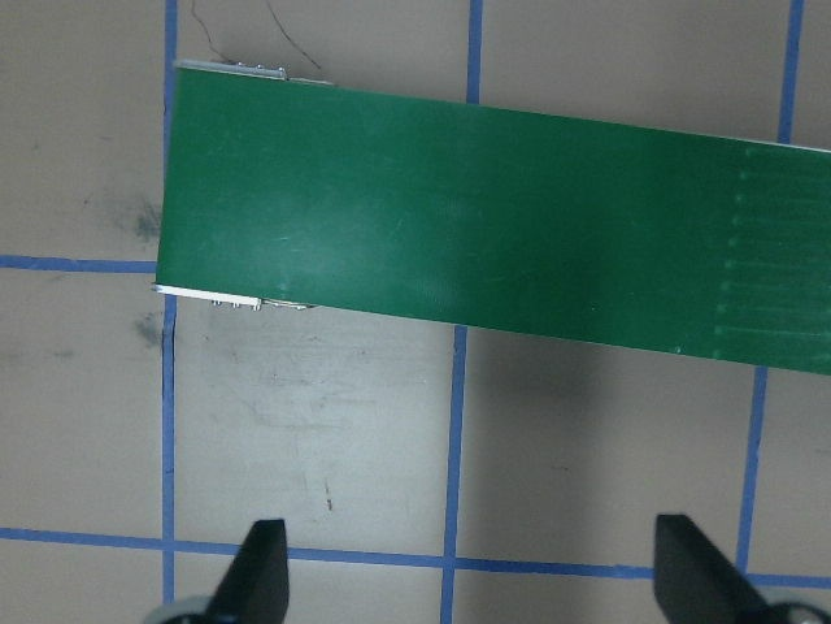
- Could you work out how far sideways the hand needs to shift to line up with the green belt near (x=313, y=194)?
- Left by 0.086 m.
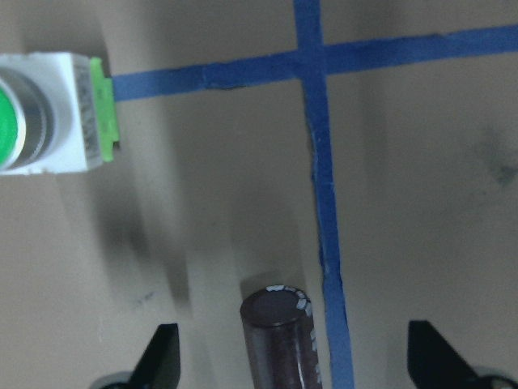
- Could you work out how far sideways the hand needs to shift to line up with the capacitor near (x=278, y=312)?
- Left by 0.006 m.
